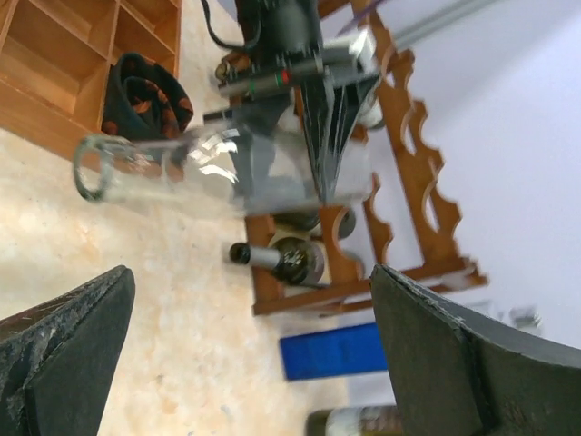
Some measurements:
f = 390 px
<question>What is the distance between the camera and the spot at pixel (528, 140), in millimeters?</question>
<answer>About 712 millimeters.</answer>
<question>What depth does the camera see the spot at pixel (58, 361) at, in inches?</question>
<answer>Roughly 3.5 inches.</answer>
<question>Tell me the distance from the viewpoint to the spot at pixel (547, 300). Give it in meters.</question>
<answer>About 0.621 meters.</answer>
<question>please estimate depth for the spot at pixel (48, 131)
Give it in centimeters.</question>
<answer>About 30.5 centimeters from the camera.</answer>
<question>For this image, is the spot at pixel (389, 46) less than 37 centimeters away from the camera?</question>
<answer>no</answer>
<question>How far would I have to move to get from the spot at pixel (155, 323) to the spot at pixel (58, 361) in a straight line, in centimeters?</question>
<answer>roughly 30.4 centimeters</answer>
